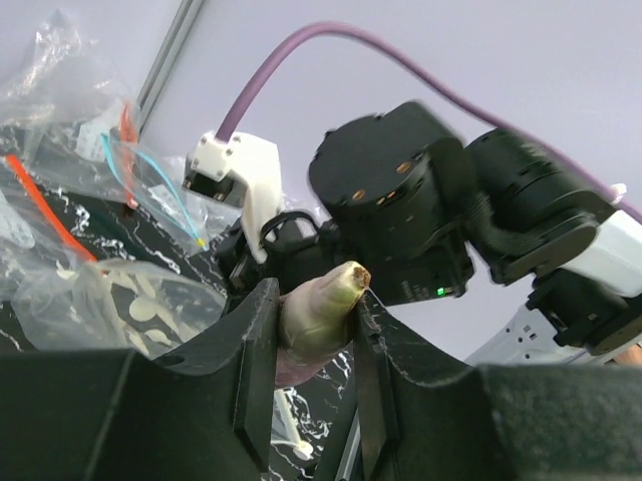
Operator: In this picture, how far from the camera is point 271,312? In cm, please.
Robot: About 10.9 cm.
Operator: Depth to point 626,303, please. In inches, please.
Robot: About 14.5 in.
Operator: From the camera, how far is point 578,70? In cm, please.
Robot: About 61.7 cm.
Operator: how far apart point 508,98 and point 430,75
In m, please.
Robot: About 0.136 m.
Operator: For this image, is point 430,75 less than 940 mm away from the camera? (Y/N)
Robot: Y.
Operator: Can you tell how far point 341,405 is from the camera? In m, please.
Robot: About 0.630 m.
